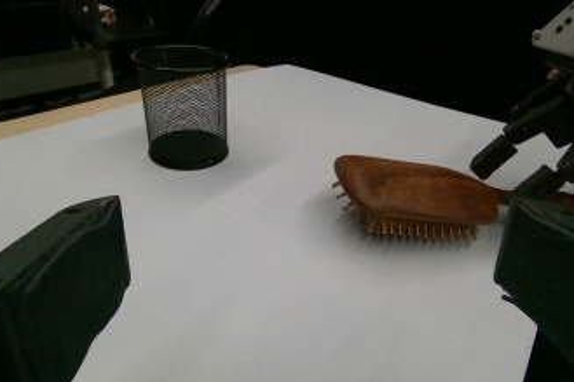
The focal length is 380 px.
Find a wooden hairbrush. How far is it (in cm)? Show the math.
Pixel: (419, 201)
Edge pixels: (344, 191), (497, 212)
Apparent span = √((497 − 344)² + (212 − 191)²) = 154 px
Physical span ≈ 12.4 cm
Depth = focal length × physical span ÷ apparent span = 380 × 12.4 ÷ 154 = 30.6 cm
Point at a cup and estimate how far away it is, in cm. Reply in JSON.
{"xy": [180, 70], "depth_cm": 31.4}
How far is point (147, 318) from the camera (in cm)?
22.9
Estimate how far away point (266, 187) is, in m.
0.361
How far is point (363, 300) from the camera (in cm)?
25.3
